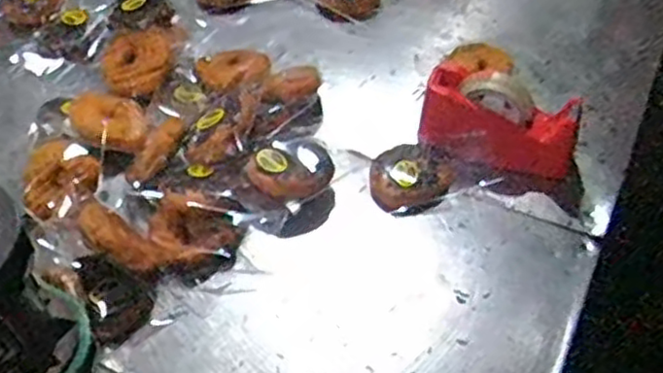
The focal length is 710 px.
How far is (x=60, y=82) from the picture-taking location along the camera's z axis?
39.86 inches

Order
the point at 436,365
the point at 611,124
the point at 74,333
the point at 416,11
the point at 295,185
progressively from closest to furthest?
the point at 74,333
the point at 436,365
the point at 295,185
the point at 611,124
the point at 416,11

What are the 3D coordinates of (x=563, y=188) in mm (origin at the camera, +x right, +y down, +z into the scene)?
(285, 3, 867)

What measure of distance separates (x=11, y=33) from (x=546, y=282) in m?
0.881

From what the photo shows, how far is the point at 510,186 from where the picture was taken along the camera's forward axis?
2.874ft

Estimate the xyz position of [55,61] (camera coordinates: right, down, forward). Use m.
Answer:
(-0.400, -0.181, 1.024)

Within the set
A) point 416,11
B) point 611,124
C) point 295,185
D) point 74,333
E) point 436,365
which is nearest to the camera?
point 74,333

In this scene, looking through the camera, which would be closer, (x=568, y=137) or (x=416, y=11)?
(x=568, y=137)

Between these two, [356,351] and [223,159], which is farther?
[223,159]

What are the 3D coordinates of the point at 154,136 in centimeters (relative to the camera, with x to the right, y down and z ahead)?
(-23.3, -6.6, 92.6)

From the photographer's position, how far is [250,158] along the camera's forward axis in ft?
2.750

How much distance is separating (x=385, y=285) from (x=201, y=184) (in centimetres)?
24.7

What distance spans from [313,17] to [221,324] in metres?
0.538

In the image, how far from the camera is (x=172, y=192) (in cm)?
83.4

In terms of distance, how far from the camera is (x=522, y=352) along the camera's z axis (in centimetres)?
76.7

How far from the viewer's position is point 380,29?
1.096 metres

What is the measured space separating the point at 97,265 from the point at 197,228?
0.120 metres

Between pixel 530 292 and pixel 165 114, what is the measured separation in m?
0.523

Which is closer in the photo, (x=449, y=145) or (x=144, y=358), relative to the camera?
(x=144, y=358)

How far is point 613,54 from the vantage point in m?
1.011

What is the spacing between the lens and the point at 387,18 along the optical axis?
3.602ft

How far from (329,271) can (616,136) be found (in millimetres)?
422

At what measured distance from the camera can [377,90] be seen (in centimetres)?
99.8
